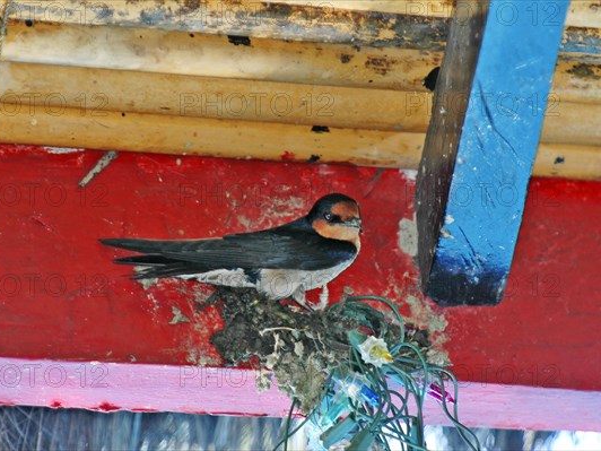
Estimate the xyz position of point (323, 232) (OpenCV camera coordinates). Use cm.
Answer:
(7, 2, 300)

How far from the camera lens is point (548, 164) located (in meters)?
3.19

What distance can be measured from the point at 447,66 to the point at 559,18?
49cm

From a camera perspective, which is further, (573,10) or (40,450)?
(40,450)

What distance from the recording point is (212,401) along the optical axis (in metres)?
2.85

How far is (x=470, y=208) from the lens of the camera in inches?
102

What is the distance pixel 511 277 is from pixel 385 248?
1.30 ft

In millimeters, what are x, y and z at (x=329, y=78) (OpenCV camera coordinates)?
(82, -419, 2909)

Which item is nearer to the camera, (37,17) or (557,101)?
(37,17)

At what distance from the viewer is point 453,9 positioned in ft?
8.48

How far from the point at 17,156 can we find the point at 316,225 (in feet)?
3.06

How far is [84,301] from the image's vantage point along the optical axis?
289 centimetres

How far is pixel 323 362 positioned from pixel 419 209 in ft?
1.99

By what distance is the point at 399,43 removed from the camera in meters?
2.65

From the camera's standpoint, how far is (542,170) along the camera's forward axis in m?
3.21

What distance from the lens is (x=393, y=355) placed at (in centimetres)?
257

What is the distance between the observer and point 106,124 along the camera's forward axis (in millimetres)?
3010

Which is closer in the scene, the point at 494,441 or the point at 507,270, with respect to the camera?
the point at 507,270

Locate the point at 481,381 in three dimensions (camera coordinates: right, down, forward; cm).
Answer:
(51, 44, 290)

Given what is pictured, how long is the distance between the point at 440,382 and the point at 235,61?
3.40 ft

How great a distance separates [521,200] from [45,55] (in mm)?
1318
